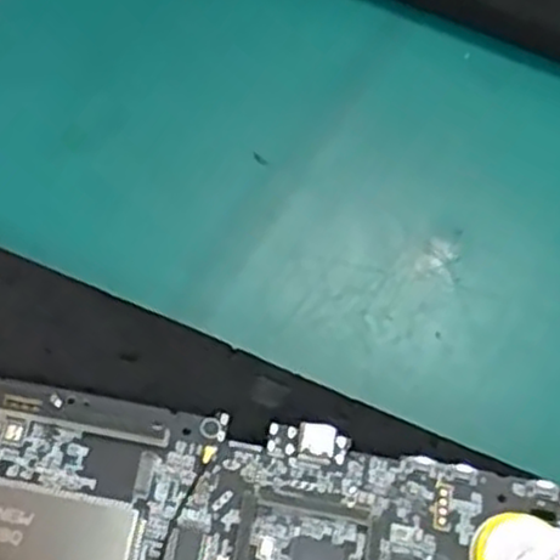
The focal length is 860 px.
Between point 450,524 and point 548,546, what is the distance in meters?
0.020

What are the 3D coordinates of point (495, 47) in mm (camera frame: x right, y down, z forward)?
(74, -80, 300)

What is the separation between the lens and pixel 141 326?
20.9 centimetres

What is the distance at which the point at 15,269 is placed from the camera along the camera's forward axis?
211mm

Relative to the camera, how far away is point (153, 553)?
17.9 centimetres

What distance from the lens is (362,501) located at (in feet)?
0.619

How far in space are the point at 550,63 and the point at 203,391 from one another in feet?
0.595

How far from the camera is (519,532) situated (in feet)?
0.617

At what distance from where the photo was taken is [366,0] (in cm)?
30.1

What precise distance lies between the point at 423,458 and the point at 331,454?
0.020m

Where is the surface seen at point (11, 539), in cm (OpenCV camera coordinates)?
(-5.5, 5.3, 17.4)

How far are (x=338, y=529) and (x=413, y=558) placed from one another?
16 millimetres

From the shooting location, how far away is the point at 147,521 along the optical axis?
0.182 metres

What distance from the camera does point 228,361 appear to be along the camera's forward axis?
0.208 metres

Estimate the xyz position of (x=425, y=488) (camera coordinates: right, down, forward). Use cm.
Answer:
(3.1, 4.5, 19.1)

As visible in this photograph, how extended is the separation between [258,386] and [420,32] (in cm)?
15.5

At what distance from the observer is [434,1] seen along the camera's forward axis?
29.4 cm
